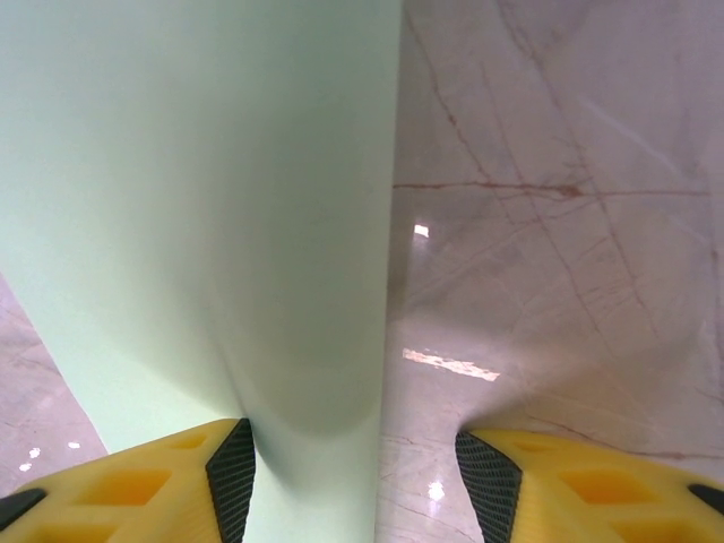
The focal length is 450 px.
farther target (the spot at pixel 471,112, the spot at pixel 368,420): The spot at pixel 368,420.
distance from camera to the spot at pixel 302,490: 111 millimetres.
distance camera to the spot at pixel 358,221: 65 millimetres.
depth at the spot at pixel 339,100: 55 millimetres.
depth at the spot at pixel 507,463: 73 millimetres.
viewer distance to the spot at pixel 140,468: 70 millimetres.
